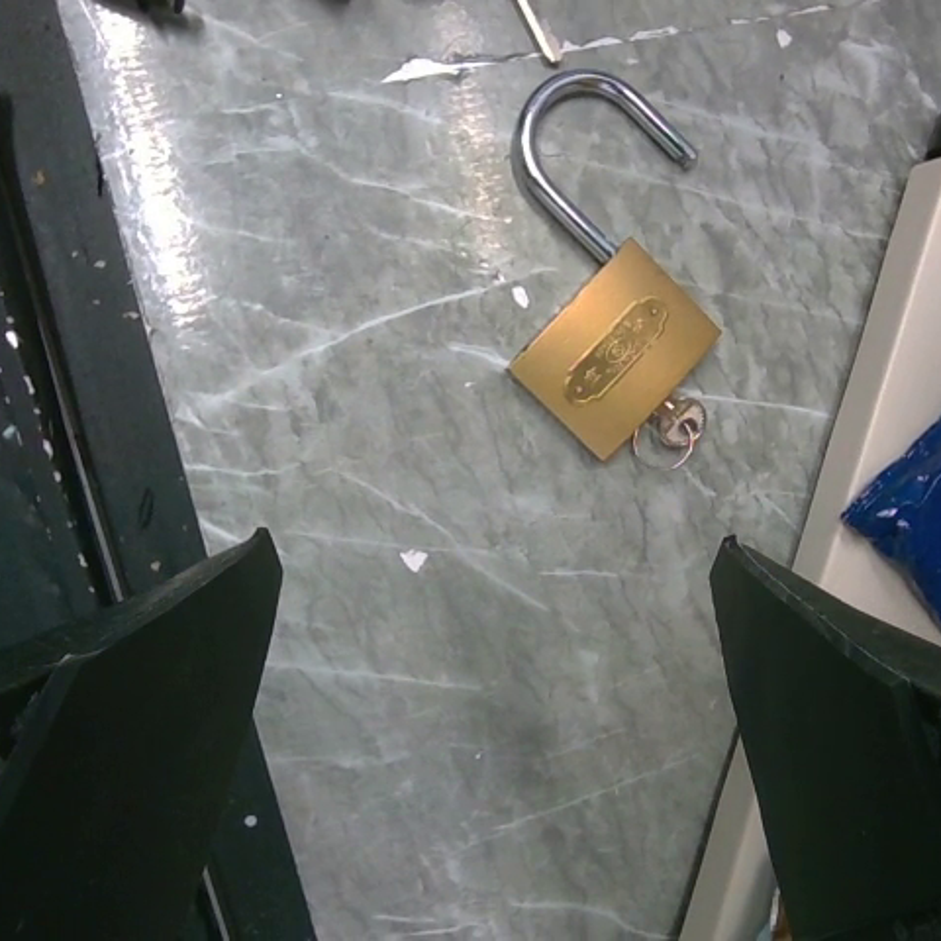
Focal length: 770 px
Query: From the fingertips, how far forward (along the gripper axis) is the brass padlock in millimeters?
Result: approx. 130mm
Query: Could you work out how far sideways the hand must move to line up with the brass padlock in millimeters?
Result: 39mm to the right
